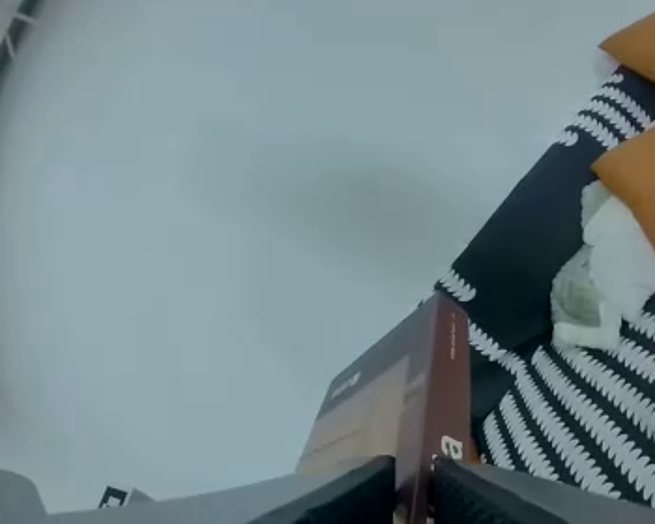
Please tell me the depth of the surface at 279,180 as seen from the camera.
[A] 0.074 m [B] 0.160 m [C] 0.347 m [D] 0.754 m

[D]

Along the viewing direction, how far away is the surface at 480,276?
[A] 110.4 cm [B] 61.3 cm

[B]

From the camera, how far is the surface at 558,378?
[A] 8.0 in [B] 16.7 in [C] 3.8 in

[B]

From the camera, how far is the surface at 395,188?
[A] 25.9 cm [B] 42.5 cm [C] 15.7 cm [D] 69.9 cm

[D]

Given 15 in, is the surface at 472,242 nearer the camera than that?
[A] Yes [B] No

[B]

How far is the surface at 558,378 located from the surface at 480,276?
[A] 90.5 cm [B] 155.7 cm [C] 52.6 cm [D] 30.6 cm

[D]

